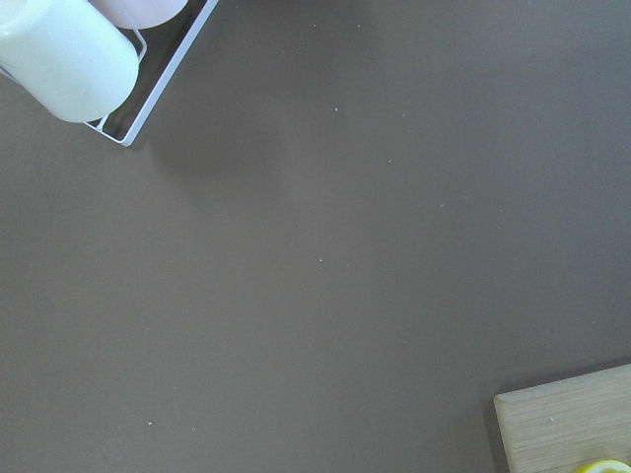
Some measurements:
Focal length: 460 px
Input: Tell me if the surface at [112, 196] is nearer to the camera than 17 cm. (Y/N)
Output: N.
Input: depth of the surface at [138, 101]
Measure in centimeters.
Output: 41.0 cm.
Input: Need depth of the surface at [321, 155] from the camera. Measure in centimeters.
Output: 40.7 cm.
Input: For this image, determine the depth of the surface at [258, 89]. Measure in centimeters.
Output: 41.0 cm.
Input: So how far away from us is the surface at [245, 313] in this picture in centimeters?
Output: 40.3 cm.
